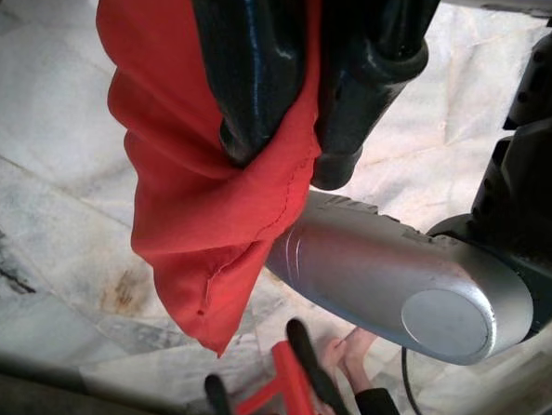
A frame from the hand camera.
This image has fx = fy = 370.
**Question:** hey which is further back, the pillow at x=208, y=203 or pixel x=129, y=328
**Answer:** pixel x=129, y=328

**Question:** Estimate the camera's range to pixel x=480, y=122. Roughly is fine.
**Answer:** 1007 millimetres

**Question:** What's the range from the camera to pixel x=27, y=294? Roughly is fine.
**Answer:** 903 millimetres

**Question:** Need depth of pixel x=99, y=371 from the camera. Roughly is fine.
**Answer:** 1088 millimetres

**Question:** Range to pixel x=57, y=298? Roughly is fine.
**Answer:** 928 millimetres

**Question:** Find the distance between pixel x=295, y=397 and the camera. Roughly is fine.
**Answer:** 1134 millimetres

